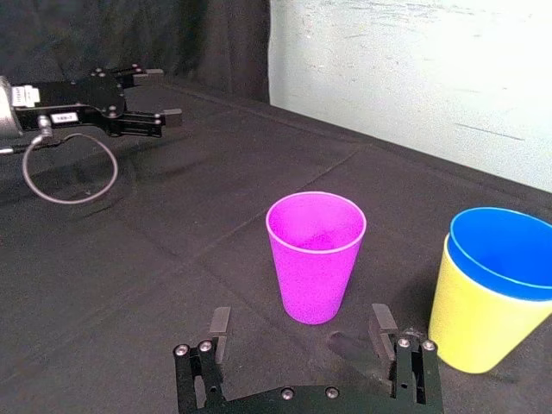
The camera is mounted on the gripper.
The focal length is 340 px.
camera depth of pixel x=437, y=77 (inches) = 25.8
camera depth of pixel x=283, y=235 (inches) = 9.8
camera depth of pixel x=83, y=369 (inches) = 8.8
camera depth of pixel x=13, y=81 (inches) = 25.5
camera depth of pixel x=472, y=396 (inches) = 8.1
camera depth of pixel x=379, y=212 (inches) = 14.1
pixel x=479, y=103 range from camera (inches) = 24.5
